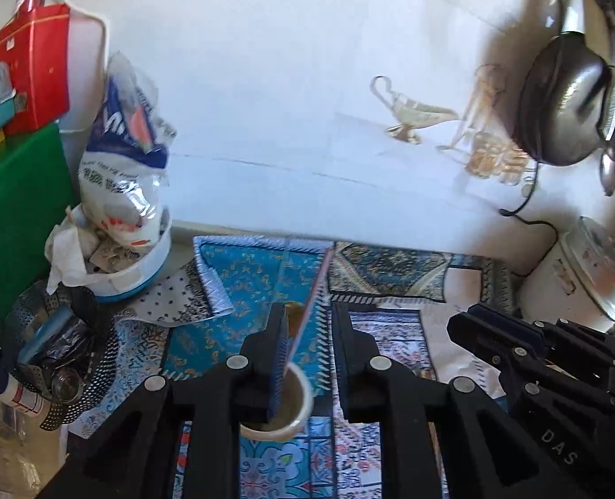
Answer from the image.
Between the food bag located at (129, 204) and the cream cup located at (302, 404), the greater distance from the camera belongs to the food bag.
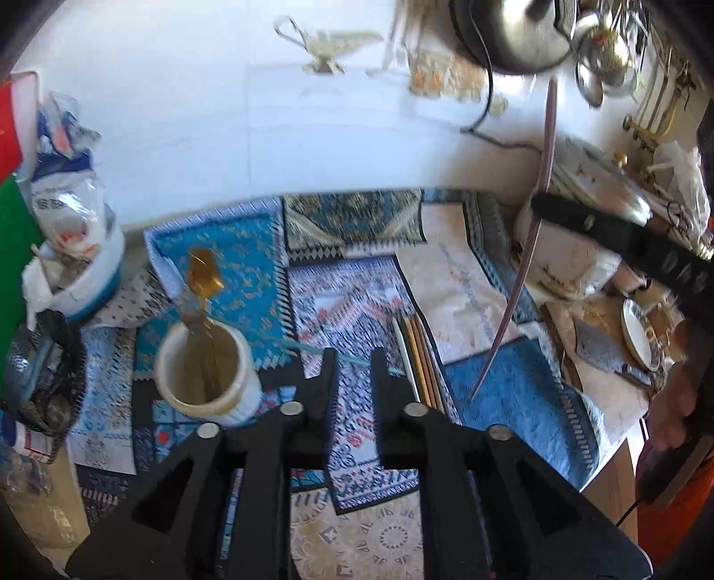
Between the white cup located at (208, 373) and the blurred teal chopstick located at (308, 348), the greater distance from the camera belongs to the blurred teal chopstick.
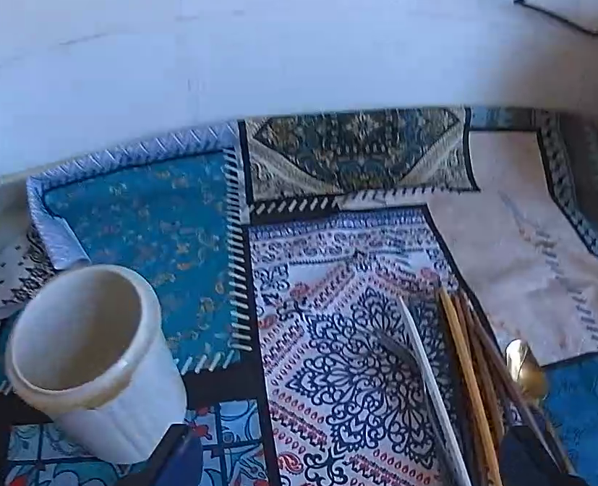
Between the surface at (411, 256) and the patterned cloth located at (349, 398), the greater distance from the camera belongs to the surface at (411, 256).
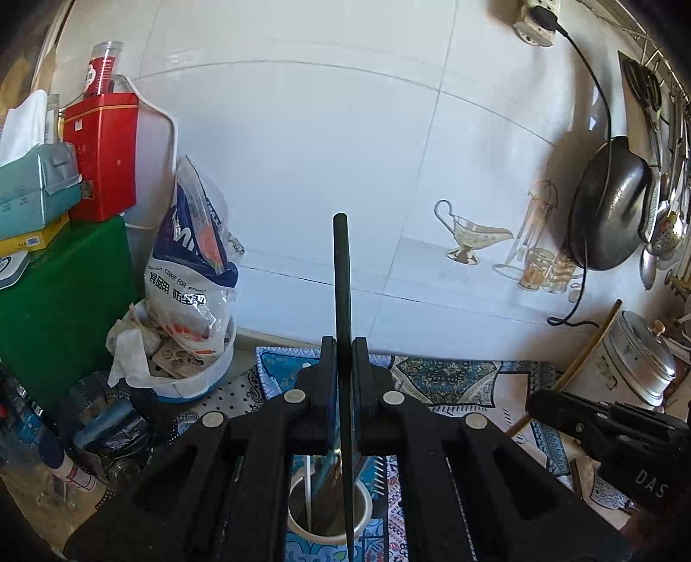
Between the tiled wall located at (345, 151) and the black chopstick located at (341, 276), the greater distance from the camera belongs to the tiled wall.
